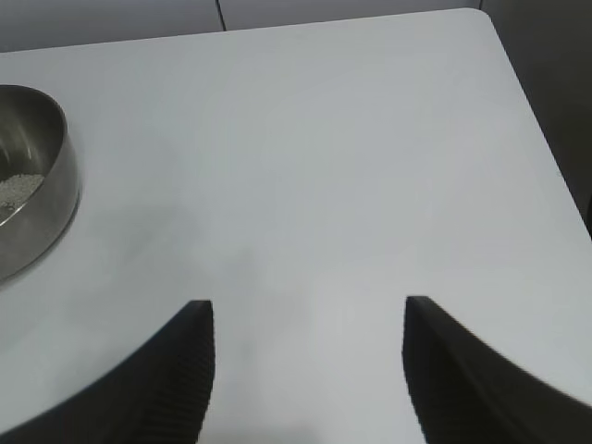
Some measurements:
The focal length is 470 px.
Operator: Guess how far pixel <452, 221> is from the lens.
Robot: 15.6 inches
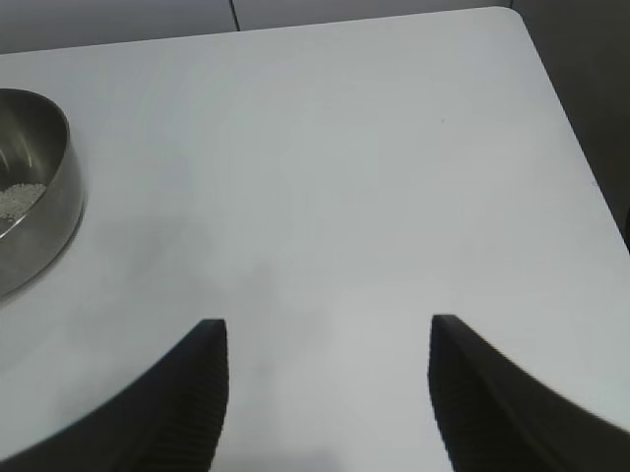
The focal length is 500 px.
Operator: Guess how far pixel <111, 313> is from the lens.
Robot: 14.7 inches
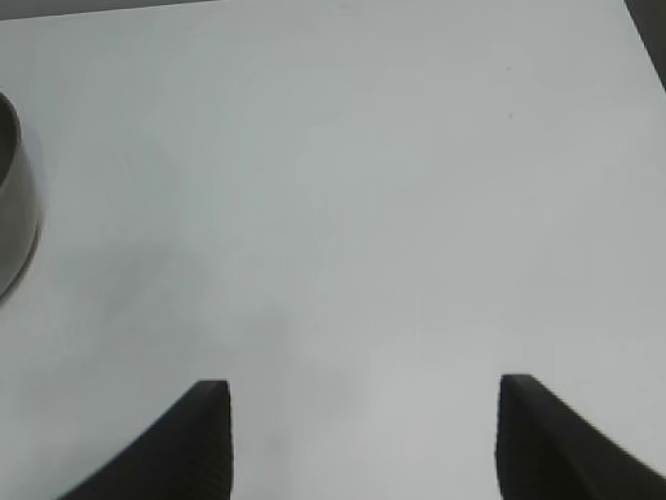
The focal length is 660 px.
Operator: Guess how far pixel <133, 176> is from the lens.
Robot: 19.0 inches
